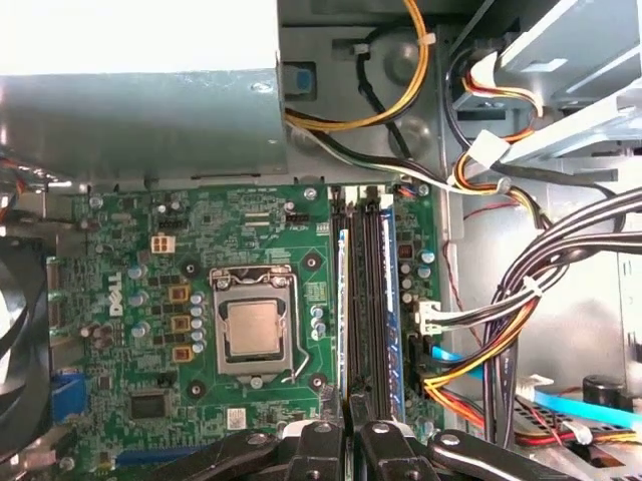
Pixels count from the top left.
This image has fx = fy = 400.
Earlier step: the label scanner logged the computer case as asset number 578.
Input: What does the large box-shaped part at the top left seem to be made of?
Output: It seems to be made of bare, silvery metal.
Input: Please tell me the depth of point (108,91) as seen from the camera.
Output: About 120 mm
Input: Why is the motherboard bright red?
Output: It isn't red; it's green.
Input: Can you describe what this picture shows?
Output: It shows the inside of an open desktop computer, with a green Dell motherboard, a processor, memory slots and bundles of cables, and a black gripper at the bottom edge.
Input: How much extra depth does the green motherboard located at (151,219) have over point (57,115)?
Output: About 108 mm
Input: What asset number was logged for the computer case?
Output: Asset number 578.
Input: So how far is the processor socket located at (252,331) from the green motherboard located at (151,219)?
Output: About 93 mm
